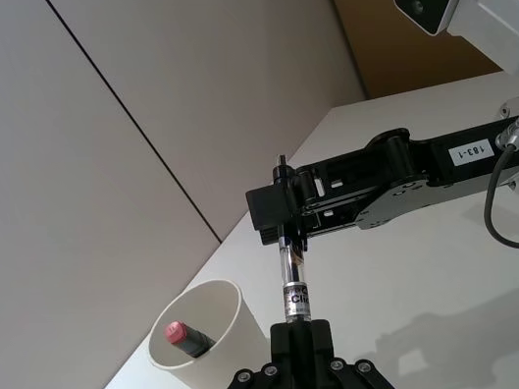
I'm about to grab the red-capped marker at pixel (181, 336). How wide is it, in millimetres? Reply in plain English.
Measured across, the red-capped marker at pixel (181, 336) comes to 16 millimetres.

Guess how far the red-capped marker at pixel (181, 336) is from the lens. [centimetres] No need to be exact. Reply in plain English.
From the viewpoint of this photo, the red-capped marker at pixel (181, 336) is 25 centimetres away.

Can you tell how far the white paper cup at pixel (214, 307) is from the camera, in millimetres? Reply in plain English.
The white paper cup at pixel (214, 307) sits 349 millimetres from the camera.

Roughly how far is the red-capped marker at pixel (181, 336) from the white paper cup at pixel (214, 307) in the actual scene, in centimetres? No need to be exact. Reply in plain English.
From the red-capped marker at pixel (181, 336) to the white paper cup at pixel (214, 307) it is 10 centimetres.

